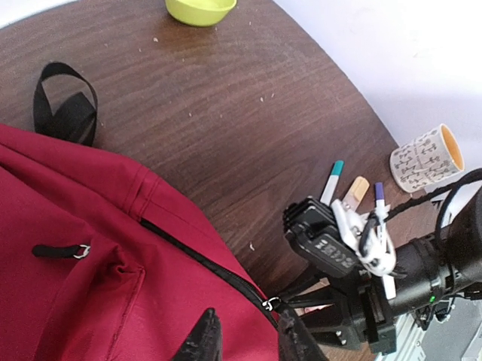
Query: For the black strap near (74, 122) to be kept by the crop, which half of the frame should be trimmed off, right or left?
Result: right
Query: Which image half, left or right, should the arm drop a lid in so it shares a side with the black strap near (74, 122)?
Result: left
